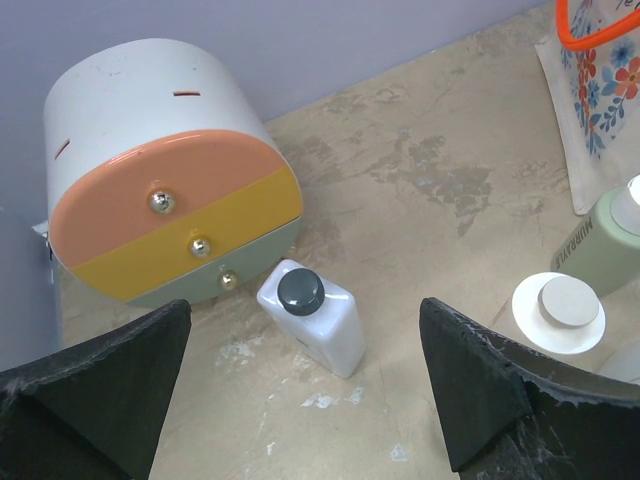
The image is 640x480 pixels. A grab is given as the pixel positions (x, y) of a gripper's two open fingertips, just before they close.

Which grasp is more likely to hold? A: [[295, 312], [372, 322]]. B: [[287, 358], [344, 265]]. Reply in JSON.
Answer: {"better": "B", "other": "finger_hits_object"}

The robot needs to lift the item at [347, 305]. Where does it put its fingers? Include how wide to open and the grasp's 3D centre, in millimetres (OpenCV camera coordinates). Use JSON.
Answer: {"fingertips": [[282, 337], [329, 270]], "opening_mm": 68, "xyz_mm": [-15, 49, 322]}

